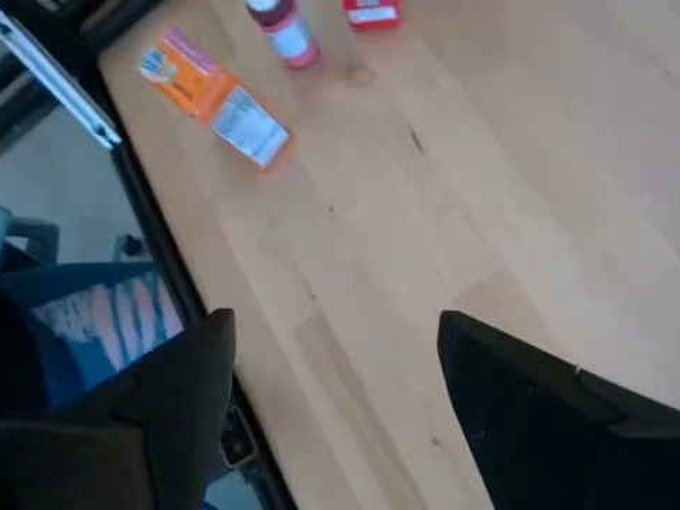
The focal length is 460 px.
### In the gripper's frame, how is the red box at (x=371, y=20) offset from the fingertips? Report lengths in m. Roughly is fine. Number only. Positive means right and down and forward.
(0.05, -0.10, 0.33)

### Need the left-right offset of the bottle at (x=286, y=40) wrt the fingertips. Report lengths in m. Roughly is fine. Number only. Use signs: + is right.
-0.02

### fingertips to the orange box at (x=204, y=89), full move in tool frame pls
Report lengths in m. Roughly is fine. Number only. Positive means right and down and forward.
(-0.07, -0.05, 0.22)

